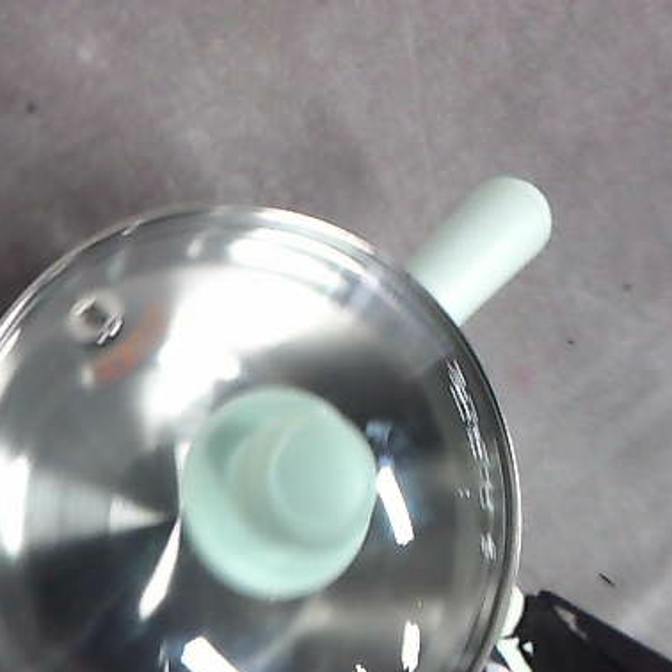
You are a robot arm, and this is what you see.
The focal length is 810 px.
(1) Edge to edge, how wide is the mint-green knob?
Solution: Roughly 4.5cm.
